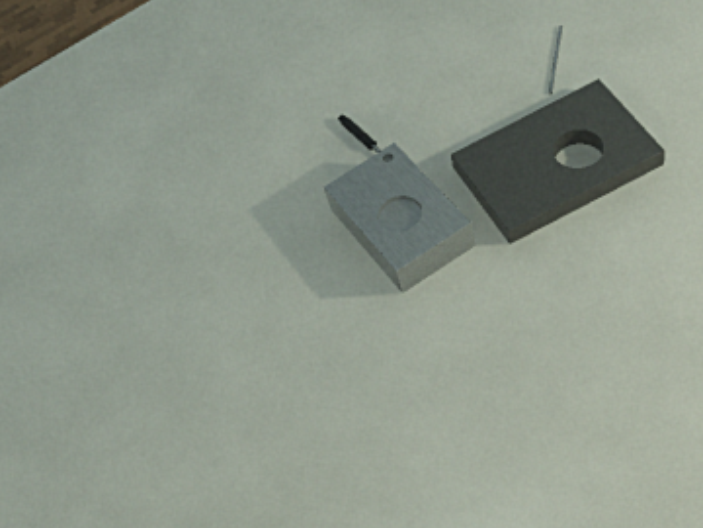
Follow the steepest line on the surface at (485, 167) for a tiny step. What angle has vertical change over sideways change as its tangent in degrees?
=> ~0°
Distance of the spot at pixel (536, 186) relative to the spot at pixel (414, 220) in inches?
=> ~3.3 in
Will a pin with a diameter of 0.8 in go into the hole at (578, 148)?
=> Yes
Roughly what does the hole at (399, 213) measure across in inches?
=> ~1.2 in
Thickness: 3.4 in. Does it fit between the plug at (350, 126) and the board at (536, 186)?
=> No
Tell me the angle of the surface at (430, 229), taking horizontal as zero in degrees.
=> ~1°
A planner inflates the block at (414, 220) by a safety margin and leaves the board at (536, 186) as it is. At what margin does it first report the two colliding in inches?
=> ~0.8 in
